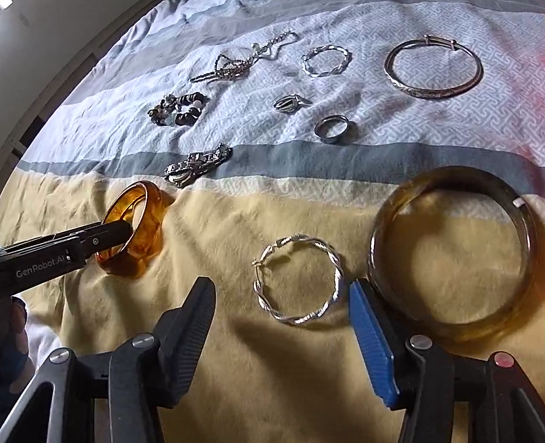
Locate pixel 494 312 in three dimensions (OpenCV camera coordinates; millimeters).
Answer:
(82, 35, 84)

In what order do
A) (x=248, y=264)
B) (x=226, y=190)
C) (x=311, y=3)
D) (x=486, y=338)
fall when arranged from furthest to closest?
(x=311, y=3) > (x=226, y=190) > (x=248, y=264) > (x=486, y=338)

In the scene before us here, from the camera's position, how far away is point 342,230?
12.9 cm

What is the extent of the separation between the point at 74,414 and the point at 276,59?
0.274 metres

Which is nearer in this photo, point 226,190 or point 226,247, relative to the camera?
point 226,247

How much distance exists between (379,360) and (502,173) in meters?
0.104

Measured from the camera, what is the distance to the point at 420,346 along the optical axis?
2.79 inches

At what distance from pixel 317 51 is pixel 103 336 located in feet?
0.882

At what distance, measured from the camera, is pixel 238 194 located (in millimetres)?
169

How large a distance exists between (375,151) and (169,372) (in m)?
0.134

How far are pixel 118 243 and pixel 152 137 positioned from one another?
0.118m

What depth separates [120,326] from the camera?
0.156m

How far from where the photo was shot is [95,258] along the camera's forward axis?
0.204 metres

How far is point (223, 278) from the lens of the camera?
0.141 meters

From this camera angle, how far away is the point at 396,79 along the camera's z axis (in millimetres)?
166

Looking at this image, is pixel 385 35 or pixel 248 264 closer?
pixel 248 264

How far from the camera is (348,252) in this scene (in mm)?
123

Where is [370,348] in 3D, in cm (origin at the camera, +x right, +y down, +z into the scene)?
(3.0, 4.0, 8.2)

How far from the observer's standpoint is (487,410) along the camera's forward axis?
4.6cm

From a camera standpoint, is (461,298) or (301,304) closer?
(461,298)

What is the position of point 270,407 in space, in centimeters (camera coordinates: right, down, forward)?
(-0.1, 7.3, 10.0)

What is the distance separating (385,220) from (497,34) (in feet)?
0.611

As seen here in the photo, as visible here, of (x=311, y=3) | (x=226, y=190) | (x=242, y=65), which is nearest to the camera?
(x=226, y=190)
